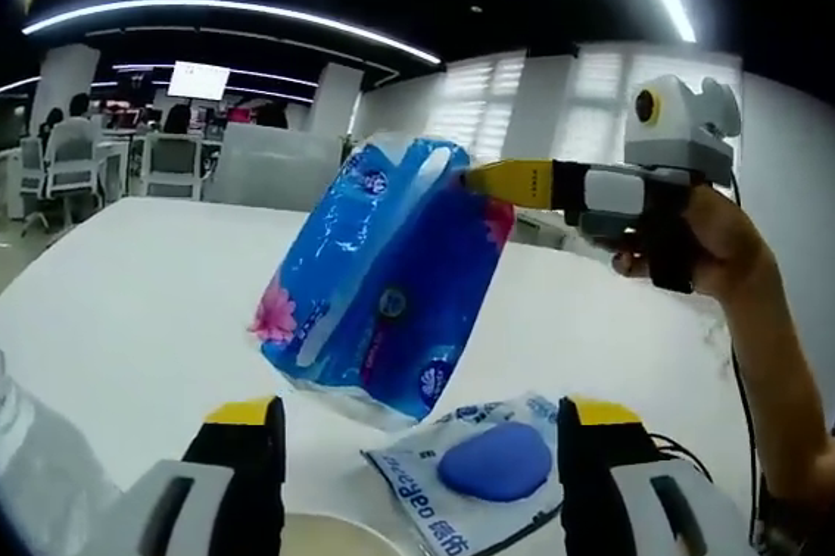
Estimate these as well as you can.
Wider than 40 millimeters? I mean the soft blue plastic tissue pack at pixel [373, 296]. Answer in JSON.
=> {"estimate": true}
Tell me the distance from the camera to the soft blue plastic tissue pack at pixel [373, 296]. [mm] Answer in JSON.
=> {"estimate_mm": 127}
